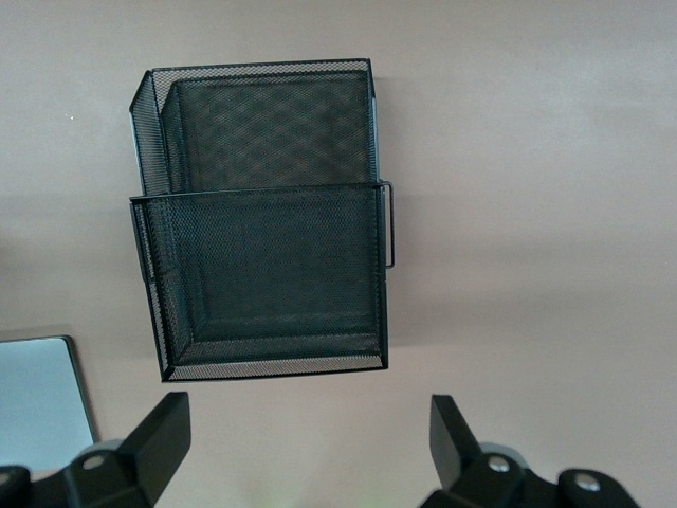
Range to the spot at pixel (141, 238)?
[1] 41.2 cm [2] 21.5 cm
[1]
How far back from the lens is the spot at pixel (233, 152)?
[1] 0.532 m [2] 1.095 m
[1]
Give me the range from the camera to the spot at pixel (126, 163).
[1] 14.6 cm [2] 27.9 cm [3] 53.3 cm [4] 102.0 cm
[3]
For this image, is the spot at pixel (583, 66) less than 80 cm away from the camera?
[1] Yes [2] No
[1]
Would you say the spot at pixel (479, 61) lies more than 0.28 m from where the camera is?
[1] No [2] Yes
[2]
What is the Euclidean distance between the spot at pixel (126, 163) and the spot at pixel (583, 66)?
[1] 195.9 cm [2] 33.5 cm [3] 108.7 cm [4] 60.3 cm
[4]
